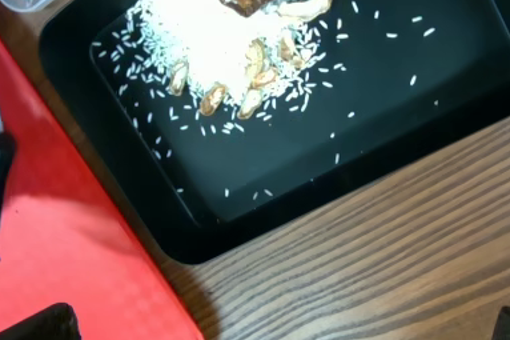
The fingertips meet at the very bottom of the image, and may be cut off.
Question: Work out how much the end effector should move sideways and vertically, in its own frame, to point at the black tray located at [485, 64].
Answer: 11.9 centimeters to the right, 2.0 centimeters up

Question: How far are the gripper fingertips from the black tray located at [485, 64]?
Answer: 22.5 centimeters

